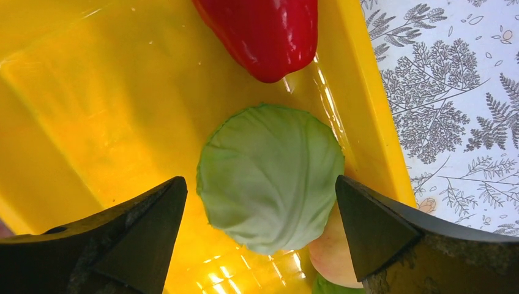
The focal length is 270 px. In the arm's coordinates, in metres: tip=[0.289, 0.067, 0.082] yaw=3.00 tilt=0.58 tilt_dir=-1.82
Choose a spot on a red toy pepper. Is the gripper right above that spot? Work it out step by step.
Red toy pepper: pixel (267, 33)
Spot straight below the gripper: (260, 182)
Gap right in the image ≈ 0.005 m
Gap up in the image ≈ 0.078 m
Image right, in the arm's axes = (cos(yaw), sin(yaw)) = (cos(3.00), sin(3.00)) = (-0.990, 0.141)
Image up, in the arm's axes = (-sin(yaw), cos(yaw)) = (-0.141, -0.990)
Move = gap right · image right + gap up · image up = 0.005 · (-0.990, 0.141) + 0.078 · (-0.141, -0.990) = (-0.016, -0.077) m
Target = tip + move = (0.289, 0.067) + (-0.016, -0.077) = (0.273, -0.010) m
Distance to move = √((-0.016)² + (-0.077)²) = 0.079 m
Lined up (within 0.02 m)? 0.079 ≥ 0.02, so no
